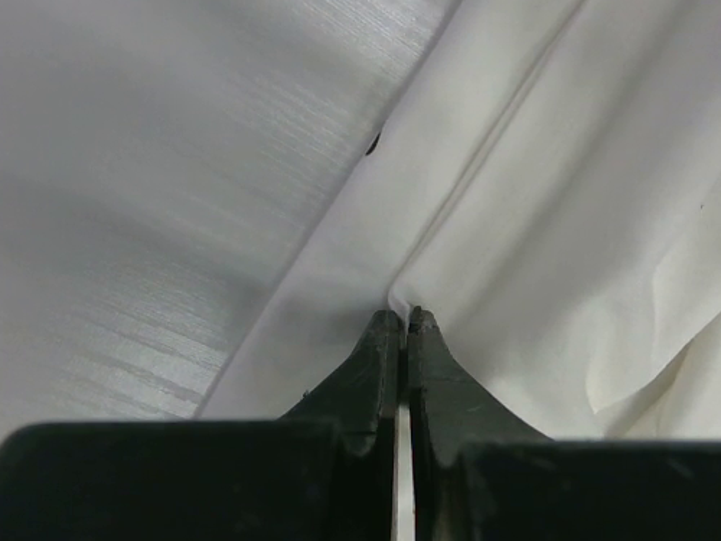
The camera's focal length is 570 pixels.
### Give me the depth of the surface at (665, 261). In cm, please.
about 14.9 cm

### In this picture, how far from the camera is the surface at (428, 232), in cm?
about 13.7 cm

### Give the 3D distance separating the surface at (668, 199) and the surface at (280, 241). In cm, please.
about 9.7 cm

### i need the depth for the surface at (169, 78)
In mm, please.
about 117 mm

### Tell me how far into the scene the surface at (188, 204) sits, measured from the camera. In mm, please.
about 126 mm

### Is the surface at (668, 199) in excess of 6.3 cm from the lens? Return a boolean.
true

